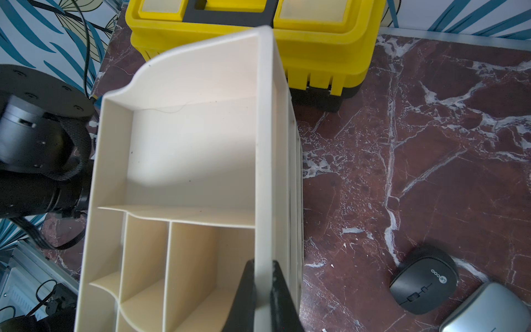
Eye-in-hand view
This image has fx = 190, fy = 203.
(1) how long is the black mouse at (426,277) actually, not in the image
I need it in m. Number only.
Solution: 0.099
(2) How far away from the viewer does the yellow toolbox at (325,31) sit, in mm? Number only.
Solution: 201
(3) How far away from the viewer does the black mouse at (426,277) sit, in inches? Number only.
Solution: 10.6
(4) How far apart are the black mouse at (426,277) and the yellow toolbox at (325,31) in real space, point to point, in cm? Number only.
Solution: 34.1
